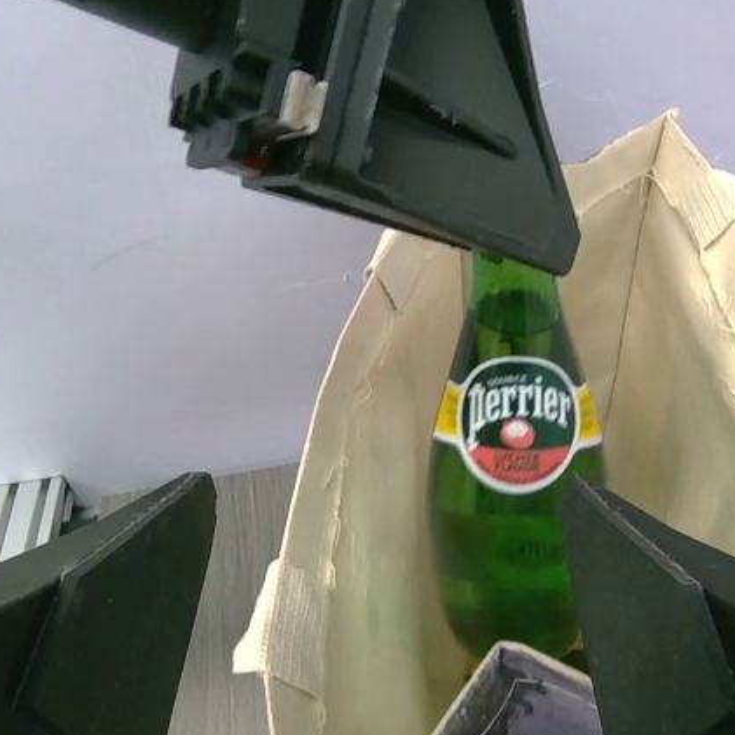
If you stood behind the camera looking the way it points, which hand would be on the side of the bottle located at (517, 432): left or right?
right
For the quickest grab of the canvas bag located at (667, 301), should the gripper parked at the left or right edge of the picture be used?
right
